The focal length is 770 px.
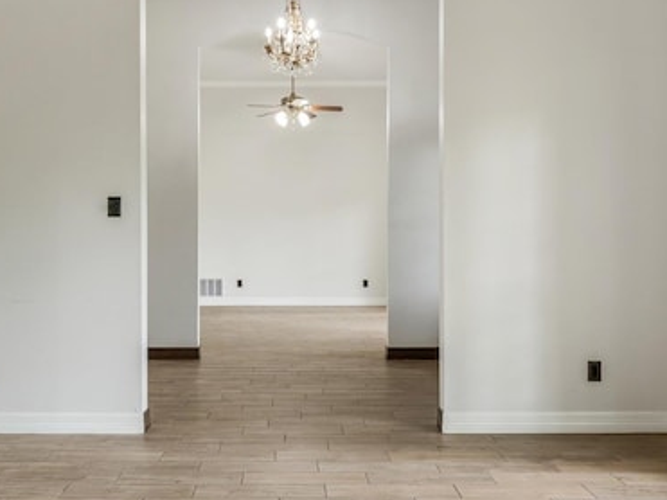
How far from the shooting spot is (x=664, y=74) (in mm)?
4757

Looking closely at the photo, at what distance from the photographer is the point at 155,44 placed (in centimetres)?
751

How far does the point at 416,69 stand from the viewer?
7563mm

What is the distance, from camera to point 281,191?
1320 centimetres

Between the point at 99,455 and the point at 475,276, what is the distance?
241cm

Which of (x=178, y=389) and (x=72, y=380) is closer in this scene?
(x=72, y=380)

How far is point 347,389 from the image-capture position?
242 inches

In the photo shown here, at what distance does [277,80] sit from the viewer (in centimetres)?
1267

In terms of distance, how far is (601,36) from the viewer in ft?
15.5

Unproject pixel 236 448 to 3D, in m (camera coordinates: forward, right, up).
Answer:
(4.41, -0.56, -1.13)

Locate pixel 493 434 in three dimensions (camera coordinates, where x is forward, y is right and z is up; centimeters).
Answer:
(475, 96, -111)

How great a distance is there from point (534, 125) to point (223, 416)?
9.00 feet

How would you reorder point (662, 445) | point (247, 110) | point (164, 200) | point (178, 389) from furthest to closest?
point (247, 110)
point (164, 200)
point (178, 389)
point (662, 445)

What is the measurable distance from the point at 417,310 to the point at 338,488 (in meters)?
4.06

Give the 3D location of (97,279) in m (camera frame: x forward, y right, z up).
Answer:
(4.65, -1.43, -0.18)

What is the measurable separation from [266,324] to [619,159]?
641cm

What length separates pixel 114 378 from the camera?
467 cm

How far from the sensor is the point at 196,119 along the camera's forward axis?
25.2ft

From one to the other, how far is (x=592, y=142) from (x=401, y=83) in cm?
312

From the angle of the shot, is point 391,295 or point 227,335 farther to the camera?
point 227,335

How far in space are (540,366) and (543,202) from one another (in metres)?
0.99

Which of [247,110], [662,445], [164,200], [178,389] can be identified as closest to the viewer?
[662,445]

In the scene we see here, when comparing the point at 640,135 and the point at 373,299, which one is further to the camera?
the point at 373,299
